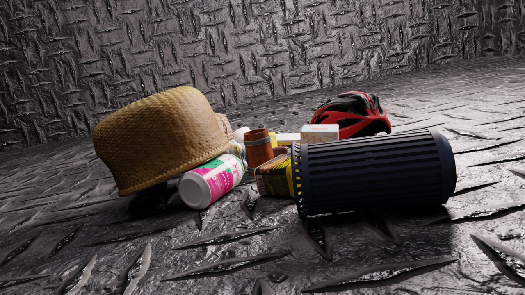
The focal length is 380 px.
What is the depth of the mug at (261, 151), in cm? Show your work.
Edge pixels: (246, 132), (253, 174)
Actual size ~ 11.8 cm
Size in pixels = sqrt((253 - 246)**2 + (174 - 132)**2) = 43 px
Distance = focal length * actual size / size in pixels = 380 * 11.8 / 43 = 104.3 cm
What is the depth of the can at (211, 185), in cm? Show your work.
Edge pixels: (180, 197), (244, 166)
Actual size ~ 16.5 cm
Size in pixels = sqrt((244 - 180)**2 + (197 - 166)**2) = 71 px
Distance = focal length * actual size / size in pixels = 380 * 16.5 / 71 = 88.3 cm
